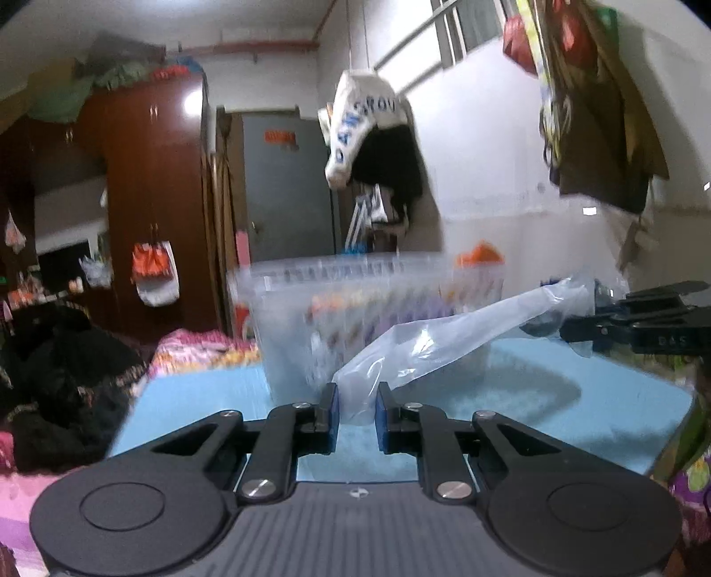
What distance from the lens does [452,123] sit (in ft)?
3.774

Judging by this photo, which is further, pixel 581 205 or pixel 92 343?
pixel 92 343

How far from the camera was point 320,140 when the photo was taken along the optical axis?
2.558 metres

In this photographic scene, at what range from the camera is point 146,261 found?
1.944m

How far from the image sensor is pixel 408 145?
139.6 centimetres

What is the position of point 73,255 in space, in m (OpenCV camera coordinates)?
(-2.241, -0.476, 1.882)

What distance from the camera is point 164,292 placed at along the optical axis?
2037mm

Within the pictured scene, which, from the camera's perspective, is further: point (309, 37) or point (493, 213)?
point (309, 37)

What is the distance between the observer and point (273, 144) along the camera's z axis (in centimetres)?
241.2

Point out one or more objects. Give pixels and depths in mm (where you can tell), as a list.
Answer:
- dark wooden wardrobe (151,178): 1882 mm
- clear plastic bag (445,337)
- white plastic basket (338,306): 251 mm
- light blue table (556,409): 266 mm

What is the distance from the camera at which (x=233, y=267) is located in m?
2.531

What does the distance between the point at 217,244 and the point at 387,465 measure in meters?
2.544

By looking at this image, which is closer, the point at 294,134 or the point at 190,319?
the point at 190,319

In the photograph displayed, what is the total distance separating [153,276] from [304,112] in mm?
1962

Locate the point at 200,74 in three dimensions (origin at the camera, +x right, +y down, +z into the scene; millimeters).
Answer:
(-1167, -1816, 1797)

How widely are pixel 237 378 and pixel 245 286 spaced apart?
0.586ft

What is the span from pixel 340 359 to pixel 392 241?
5.029ft

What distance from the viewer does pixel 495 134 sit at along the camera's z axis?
963mm
